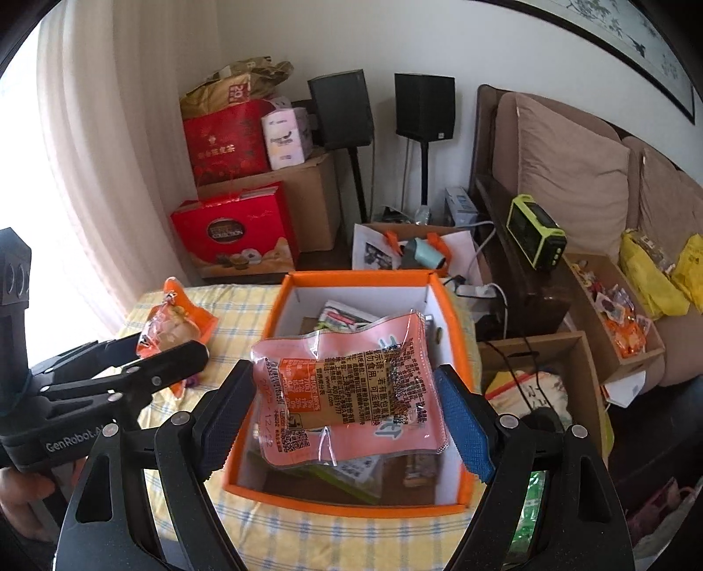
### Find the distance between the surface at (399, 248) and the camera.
approximately 698 millimetres

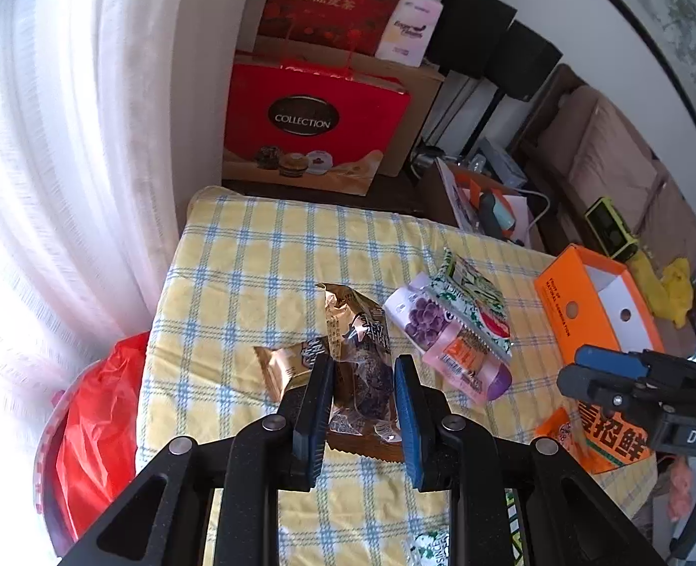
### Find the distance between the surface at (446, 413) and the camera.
approximately 85 millimetres

